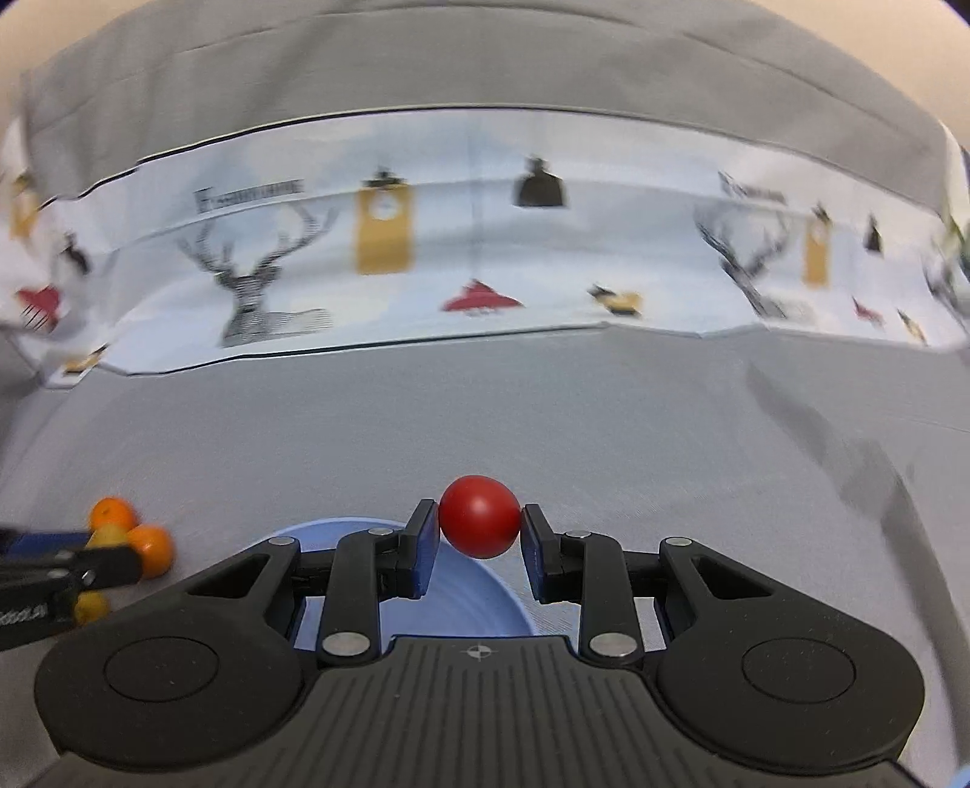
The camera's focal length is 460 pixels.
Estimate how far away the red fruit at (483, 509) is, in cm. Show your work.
Real size ≈ 2.6 cm
Opposite edges: (457, 549), (501, 484)
Apparent size = √((501 - 457)² + (549 - 484)²) = 78 px
Distance from the camera = focal length · real size / apparent size = 460 · 2.6 / 78 = 15.3 cm
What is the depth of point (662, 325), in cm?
43.9
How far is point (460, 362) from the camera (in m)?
0.40
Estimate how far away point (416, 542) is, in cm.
10.5
